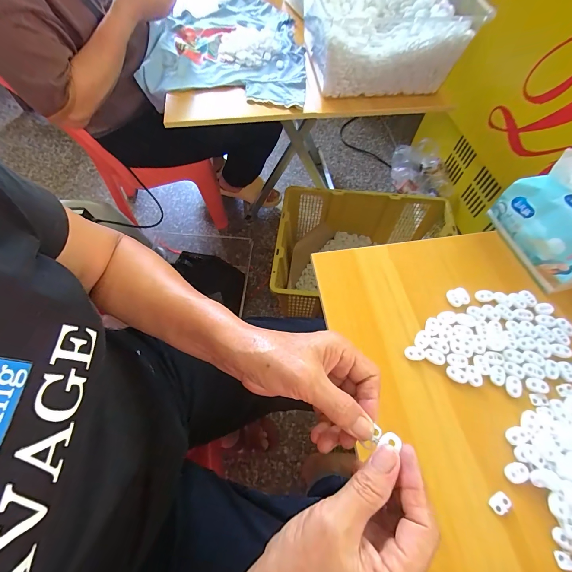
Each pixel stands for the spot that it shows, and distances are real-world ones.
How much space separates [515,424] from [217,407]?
1.227 feet

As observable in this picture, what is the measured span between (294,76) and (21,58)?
0.472m

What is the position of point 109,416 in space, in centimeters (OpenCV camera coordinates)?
(-15.0, 10.9, 25.6)

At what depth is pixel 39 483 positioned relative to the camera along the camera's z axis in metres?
0.172

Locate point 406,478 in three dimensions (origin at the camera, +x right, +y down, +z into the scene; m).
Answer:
(0.081, 0.129, 0.214)

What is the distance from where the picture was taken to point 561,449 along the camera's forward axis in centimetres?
32.0

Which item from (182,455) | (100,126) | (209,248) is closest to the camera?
(182,455)

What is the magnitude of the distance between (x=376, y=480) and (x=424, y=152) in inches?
45.36

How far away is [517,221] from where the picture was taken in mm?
408

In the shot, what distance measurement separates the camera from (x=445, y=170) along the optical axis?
1.042 metres

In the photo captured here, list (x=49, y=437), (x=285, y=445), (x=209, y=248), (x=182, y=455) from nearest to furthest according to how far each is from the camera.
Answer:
(x=49, y=437) → (x=182, y=455) → (x=285, y=445) → (x=209, y=248)

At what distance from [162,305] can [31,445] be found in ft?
0.471

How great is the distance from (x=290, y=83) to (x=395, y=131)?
1.001 metres

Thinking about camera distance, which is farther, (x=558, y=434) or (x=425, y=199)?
(x=425, y=199)

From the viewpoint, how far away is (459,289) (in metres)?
0.395

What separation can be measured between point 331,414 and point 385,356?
17.9cm

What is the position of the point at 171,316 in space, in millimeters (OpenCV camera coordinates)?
(-114, 29, 293)

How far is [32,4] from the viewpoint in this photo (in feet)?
1.406

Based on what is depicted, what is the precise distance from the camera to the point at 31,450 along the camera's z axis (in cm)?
17.1

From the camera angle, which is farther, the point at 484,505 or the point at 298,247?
the point at 298,247

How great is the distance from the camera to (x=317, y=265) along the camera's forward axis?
424 millimetres

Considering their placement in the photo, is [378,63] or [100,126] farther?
[100,126]

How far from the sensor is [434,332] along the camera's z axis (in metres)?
0.372
